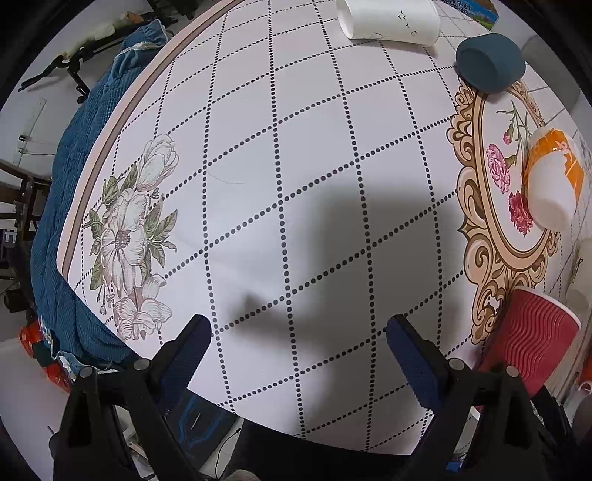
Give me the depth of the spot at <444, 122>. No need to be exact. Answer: 15 cm.
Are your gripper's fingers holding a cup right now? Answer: No, there is nothing between the fingers.
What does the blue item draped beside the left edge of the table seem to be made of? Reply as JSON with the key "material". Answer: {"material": "fabric"}
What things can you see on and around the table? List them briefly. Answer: Several cups, a patterned tablecloth, blue fabric, gripper fingers
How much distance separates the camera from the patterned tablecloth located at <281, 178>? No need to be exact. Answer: 15 cm.
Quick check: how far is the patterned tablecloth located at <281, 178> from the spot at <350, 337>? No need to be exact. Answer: 12 cm.
